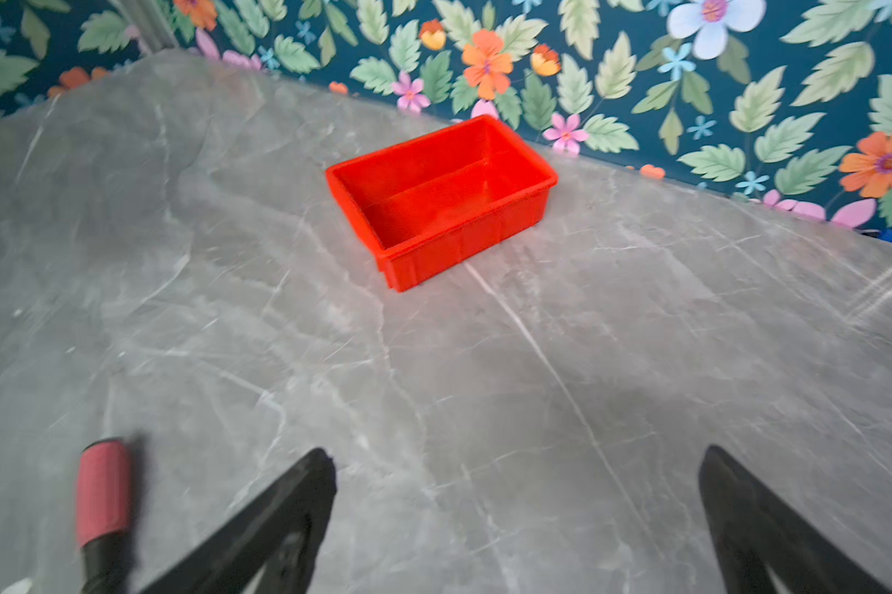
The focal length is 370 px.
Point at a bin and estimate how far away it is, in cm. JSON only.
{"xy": [465, 240], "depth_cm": 35.5}
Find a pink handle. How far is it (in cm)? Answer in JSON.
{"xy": [103, 493], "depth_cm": 22.6}
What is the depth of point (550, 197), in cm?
45.5
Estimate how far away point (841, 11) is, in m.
0.342
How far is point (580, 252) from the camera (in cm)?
40.0
